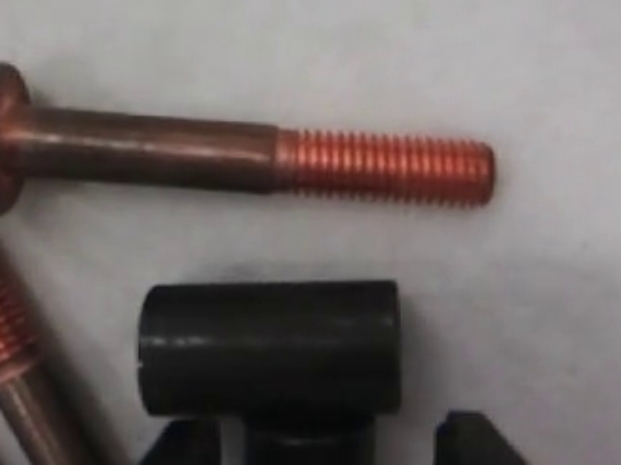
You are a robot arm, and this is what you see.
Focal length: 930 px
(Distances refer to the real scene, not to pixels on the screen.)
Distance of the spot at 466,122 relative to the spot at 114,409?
Around 6.7 centimeters, point to point.

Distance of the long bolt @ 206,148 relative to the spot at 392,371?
Around 3.9 centimeters, point to point.

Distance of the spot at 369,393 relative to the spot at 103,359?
Around 4.3 centimeters, point to point.

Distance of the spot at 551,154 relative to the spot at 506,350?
Around 2.9 centimeters, point to point.

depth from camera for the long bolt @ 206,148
I'd estimate 12.6 centimeters.

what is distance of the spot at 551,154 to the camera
It's about 13.2 centimeters away.

